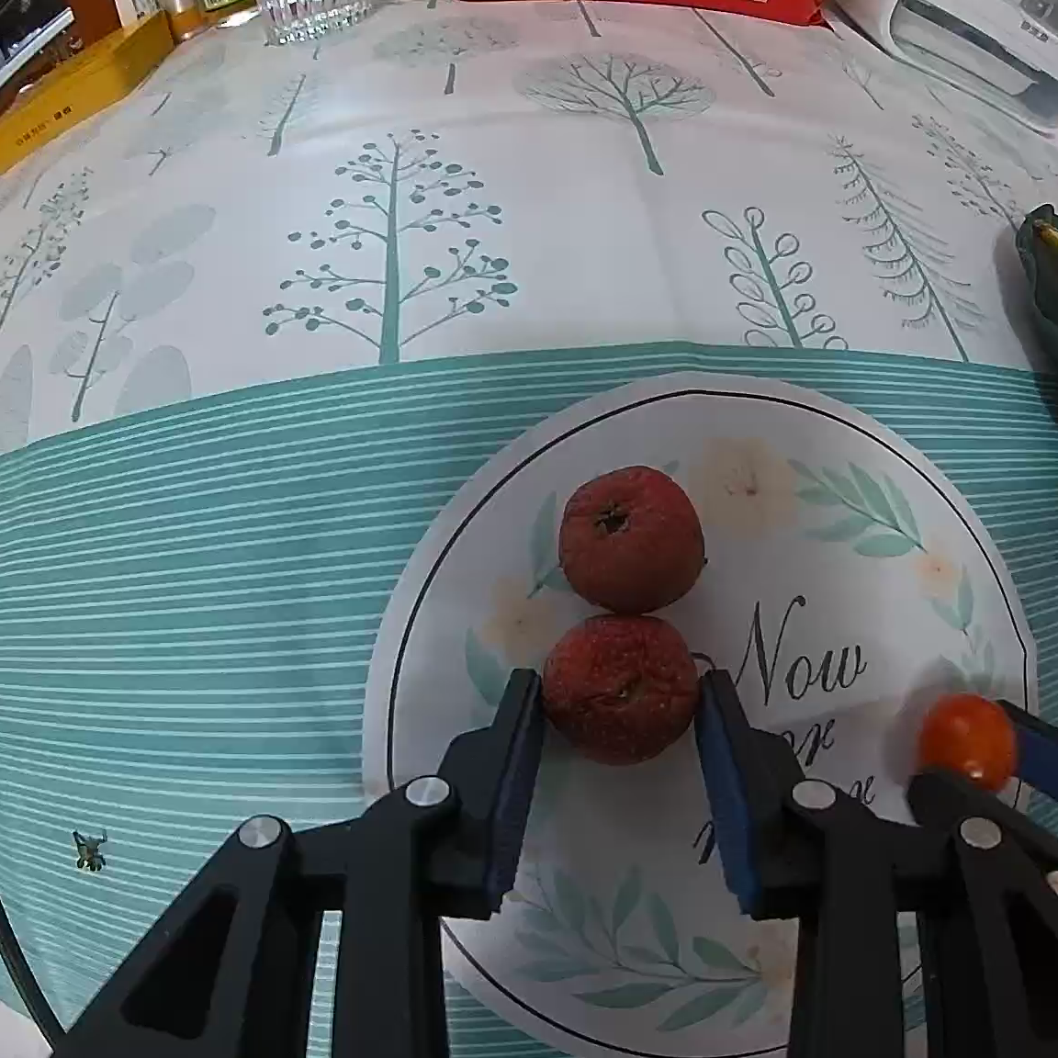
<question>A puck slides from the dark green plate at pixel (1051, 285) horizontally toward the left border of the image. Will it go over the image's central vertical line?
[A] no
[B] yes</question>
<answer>B</answer>
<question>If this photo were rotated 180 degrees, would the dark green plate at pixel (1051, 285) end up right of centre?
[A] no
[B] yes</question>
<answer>A</answer>
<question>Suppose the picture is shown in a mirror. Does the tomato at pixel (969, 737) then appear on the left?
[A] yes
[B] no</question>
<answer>A</answer>
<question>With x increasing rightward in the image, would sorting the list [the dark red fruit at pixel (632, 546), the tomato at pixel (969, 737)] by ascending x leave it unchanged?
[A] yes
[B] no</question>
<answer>A</answer>
